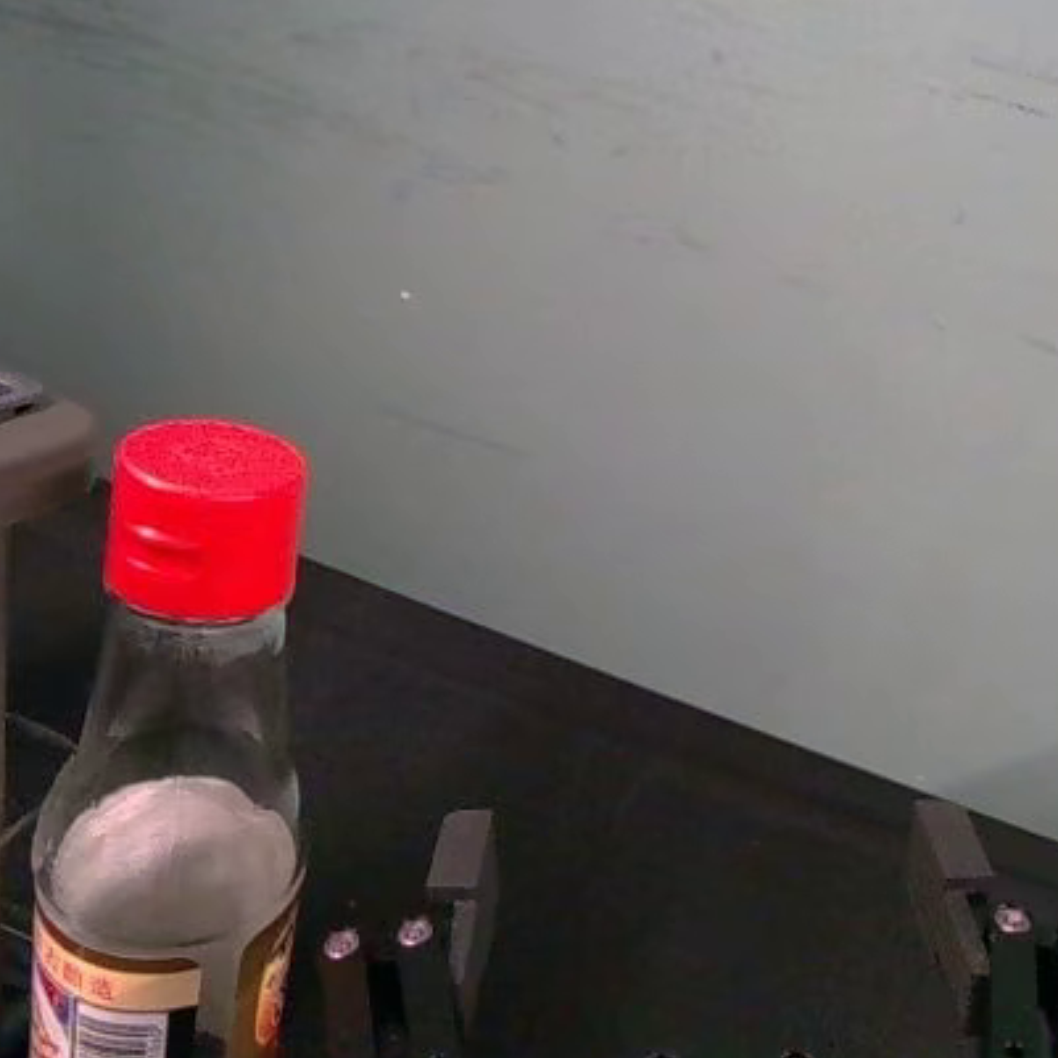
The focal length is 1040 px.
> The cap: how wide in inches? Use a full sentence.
The width across the cap works out to 1.1 inches.
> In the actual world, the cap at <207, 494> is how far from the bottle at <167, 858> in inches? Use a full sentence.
In the real scene, the cap at <207, 494> and the bottle at <167, 858> are separated by 2.6 inches, point to point.
